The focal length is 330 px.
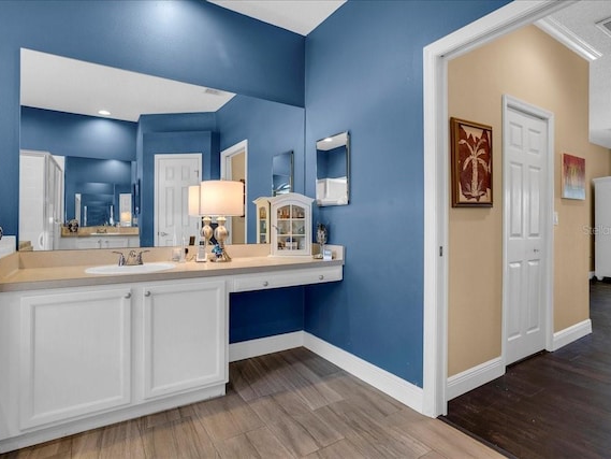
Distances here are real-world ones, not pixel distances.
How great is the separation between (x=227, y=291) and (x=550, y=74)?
10.6 ft

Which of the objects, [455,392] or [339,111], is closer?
[455,392]

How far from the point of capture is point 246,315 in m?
2.72

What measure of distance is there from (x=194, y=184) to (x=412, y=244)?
62.6 inches

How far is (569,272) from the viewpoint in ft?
10.3

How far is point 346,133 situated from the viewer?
251cm

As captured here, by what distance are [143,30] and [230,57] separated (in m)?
0.62

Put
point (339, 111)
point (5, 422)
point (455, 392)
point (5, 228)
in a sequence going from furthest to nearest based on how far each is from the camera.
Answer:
point (339, 111), point (455, 392), point (5, 228), point (5, 422)

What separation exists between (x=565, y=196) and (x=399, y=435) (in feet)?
8.69

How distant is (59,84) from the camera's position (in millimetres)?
1990

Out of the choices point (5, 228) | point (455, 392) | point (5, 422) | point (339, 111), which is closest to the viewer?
point (5, 422)

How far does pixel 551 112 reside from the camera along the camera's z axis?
2939 millimetres

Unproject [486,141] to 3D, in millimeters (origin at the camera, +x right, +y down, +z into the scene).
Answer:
(1273, -620, 2387)

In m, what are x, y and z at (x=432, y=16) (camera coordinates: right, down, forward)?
(0.71, -1.20, 1.90)

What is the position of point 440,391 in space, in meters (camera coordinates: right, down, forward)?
(0.77, 0.92, 1.92)

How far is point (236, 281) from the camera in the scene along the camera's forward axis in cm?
210

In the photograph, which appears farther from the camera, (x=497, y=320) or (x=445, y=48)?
(x=497, y=320)

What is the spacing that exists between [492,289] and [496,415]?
0.84 m

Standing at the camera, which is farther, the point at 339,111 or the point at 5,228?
the point at 339,111

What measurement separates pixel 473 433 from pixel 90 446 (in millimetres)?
1937

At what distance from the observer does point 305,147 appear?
9.65 feet

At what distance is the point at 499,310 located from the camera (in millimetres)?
2508

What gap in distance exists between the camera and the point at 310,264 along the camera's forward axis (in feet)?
7.96
